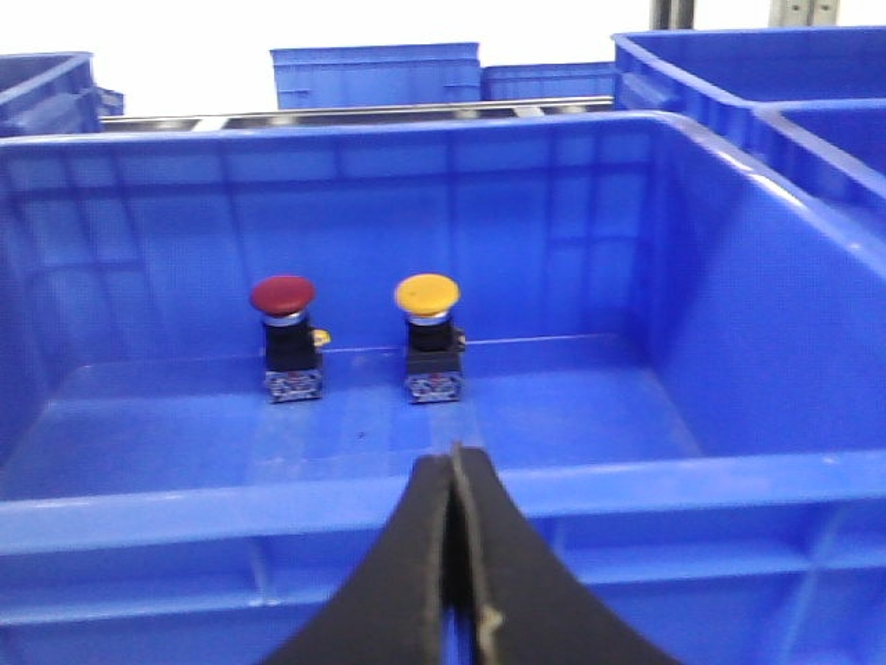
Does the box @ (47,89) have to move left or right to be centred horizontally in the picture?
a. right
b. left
a. right

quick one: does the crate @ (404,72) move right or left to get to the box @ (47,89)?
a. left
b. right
a. left

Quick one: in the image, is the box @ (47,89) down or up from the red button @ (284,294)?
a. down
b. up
b. up

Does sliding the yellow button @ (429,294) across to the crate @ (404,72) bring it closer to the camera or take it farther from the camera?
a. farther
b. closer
a. farther

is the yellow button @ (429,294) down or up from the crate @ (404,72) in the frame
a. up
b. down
b. down

